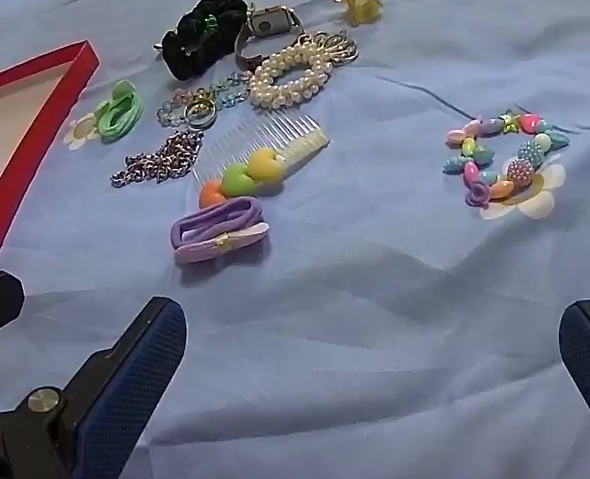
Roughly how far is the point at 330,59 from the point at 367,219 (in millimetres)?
140

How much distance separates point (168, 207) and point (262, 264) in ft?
0.26

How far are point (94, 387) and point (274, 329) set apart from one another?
0.13 metres

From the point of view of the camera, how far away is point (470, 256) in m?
0.19

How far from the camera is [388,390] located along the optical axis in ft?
0.58

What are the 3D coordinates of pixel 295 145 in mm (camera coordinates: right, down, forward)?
(0, -53, 263)

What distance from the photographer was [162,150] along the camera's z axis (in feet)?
1.00

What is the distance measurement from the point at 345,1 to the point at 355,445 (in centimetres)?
31.2

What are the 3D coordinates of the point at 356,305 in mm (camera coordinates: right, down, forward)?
(26, 29, 201)

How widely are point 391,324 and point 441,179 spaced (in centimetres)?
8.1

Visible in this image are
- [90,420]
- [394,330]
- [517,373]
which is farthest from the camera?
[394,330]

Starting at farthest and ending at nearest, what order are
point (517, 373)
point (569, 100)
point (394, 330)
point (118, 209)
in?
point (118, 209)
point (569, 100)
point (394, 330)
point (517, 373)

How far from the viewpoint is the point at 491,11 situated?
29.4 cm

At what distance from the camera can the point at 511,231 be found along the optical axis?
19.4cm

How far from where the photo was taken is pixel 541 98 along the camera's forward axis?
0.766 ft

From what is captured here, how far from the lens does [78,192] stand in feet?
1.01

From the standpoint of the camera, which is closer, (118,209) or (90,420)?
(90,420)

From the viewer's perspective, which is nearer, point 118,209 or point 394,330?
point 394,330

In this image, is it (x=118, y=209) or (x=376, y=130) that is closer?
(x=376, y=130)

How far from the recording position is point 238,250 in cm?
23.8

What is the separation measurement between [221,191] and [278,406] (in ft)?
0.40

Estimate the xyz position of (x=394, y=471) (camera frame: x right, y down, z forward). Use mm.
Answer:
(34, 89, 158)

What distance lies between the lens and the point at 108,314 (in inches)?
9.33
